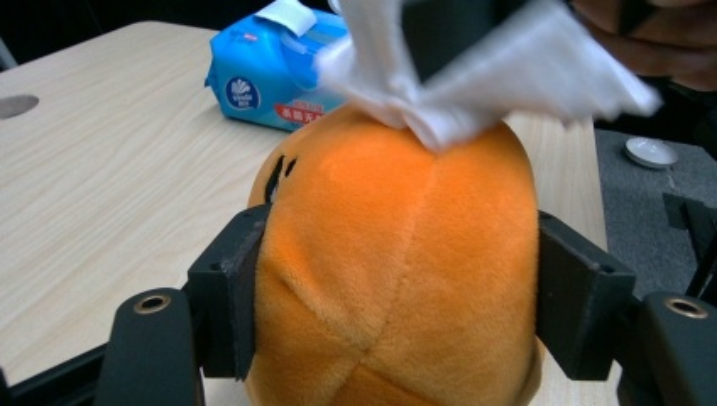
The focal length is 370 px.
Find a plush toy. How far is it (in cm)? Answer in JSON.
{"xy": [398, 246], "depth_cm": 6.9}
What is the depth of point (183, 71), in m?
0.399
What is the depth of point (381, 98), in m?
0.096
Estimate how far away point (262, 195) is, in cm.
12.8
